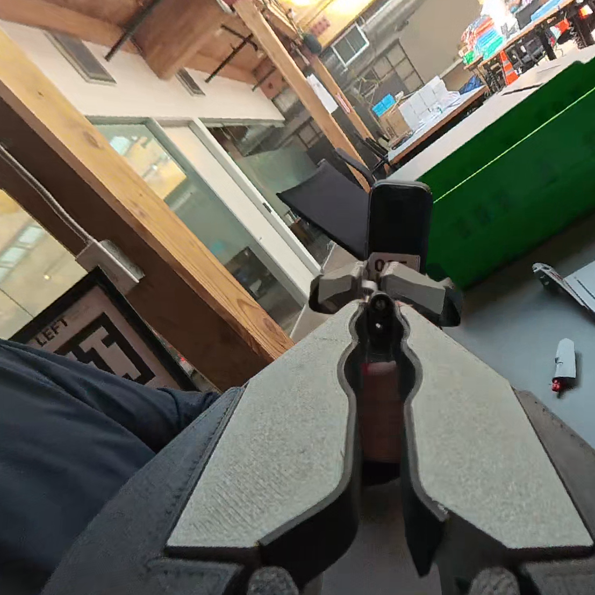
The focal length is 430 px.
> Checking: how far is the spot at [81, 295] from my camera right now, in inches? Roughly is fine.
about 35 inches
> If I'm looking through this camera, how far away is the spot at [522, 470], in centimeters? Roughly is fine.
about 7 centimeters
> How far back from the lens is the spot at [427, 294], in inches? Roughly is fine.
about 7 inches
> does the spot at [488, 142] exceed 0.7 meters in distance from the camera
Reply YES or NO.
NO
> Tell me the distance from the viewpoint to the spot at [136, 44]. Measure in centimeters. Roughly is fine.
about 528 centimeters
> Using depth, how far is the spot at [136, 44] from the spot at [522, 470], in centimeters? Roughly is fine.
about 603 centimeters
